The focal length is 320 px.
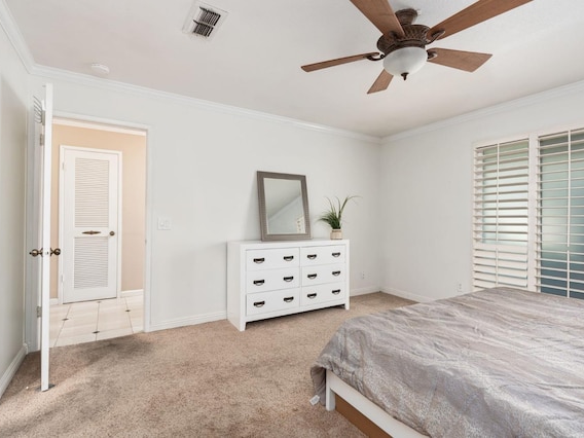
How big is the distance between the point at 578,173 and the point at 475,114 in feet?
4.12

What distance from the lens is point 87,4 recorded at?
1.97 m

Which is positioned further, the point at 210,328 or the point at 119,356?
the point at 210,328

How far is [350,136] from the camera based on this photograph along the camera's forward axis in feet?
15.5

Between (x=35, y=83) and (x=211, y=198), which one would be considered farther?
(x=211, y=198)

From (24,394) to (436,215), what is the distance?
4.41 metres

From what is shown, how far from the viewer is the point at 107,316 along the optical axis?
3.86 m

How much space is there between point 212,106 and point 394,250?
3254mm

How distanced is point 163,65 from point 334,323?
9.92ft

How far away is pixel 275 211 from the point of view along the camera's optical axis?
396 centimetres

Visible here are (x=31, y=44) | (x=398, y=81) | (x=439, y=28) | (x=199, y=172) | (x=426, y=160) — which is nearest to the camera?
(x=439, y=28)

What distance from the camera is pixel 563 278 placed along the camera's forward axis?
118 inches

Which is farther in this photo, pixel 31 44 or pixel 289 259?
pixel 289 259

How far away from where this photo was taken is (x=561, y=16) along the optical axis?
1.98m

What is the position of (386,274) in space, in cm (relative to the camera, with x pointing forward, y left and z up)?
(496, -148, -86)

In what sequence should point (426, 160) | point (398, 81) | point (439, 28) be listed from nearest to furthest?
point (439, 28) → point (398, 81) → point (426, 160)

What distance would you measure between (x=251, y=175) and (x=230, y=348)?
6.47 ft

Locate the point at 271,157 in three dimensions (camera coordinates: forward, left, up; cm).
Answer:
(405, 25, 78)

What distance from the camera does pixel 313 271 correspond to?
3781 millimetres

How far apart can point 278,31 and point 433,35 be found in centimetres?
102

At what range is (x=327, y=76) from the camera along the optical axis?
290cm

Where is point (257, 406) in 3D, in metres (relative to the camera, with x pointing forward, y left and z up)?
(1.98, 0.21, -1.16)

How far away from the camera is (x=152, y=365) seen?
2529 millimetres
